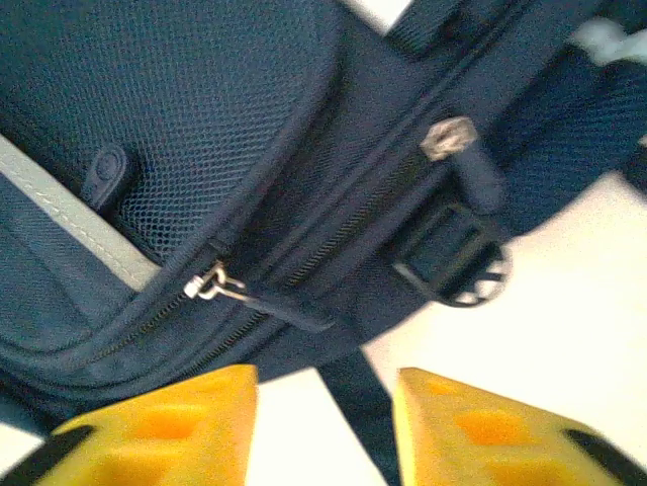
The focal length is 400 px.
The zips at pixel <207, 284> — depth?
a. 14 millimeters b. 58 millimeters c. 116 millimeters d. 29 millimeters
c.
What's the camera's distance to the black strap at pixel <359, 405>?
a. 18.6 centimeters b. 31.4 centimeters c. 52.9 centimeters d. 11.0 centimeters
a.
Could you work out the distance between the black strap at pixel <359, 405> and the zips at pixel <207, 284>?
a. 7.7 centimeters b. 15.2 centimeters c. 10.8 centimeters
c.
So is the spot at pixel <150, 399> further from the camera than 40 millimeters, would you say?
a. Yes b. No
a.
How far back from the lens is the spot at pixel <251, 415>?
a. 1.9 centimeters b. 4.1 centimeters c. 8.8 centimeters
c.
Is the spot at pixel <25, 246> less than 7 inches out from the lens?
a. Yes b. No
a.
